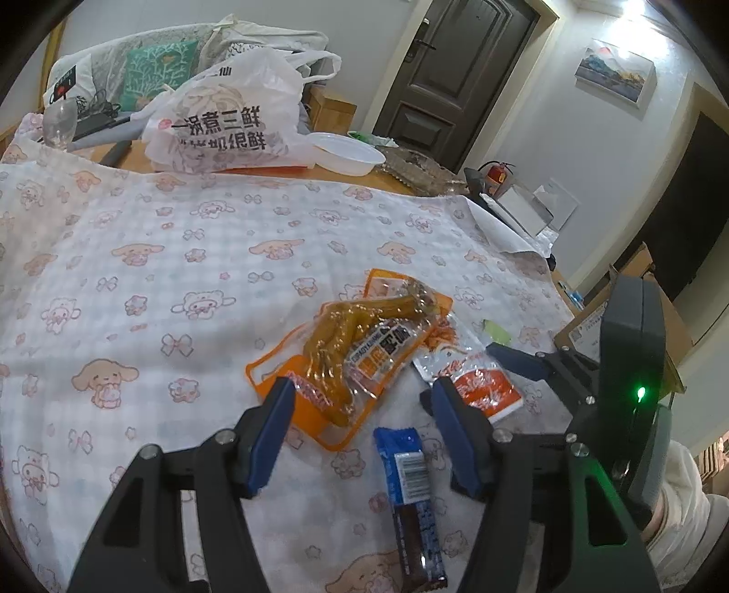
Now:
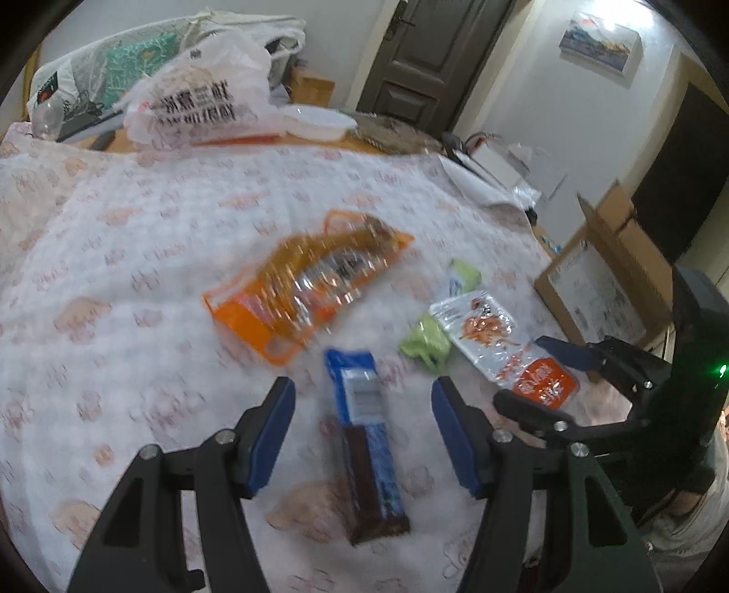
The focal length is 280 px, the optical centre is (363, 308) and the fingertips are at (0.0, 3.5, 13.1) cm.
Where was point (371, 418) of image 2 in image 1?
[421, 496]
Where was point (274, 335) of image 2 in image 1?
[327, 419]
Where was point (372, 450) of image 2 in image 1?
[421, 525]
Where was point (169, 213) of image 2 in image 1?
[195, 256]
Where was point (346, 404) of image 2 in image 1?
[399, 487]
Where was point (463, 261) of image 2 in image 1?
[493, 321]
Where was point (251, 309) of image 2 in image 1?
[301, 390]
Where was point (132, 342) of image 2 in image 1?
[167, 416]
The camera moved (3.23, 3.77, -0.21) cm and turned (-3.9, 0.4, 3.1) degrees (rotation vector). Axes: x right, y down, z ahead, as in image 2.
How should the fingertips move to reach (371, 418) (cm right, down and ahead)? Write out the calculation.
Match in image 1: (421, 496)
Lens distortion: too large to triangulate
Depth by eye ≈ 13.7 cm
Right of the camera ≈ 0.4 cm
Down from the camera ≈ 5.7 cm
Offset = (right, down, depth) − fingertips = (0.4, 5.7, 13.7) − (0.0, 3.5, 13.1) = (0.4, 2.2, 0.6) cm
Between the fingers? no
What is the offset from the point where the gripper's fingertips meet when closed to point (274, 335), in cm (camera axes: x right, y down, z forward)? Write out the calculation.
Match in image 1: (327, 419)
Lens distortion: too large to triangulate
Depth by eye ≈ 14.9 cm
Right of the camera ≈ -4.9 cm
Down from the camera ≈ 1.5 cm
Offset = (right, down, depth) − fingertips = (-4.9, 1.5, 14.9) − (0.0, 3.5, 13.1) = (-4.9, -2.0, 1.8) cm
Between the fingers? no
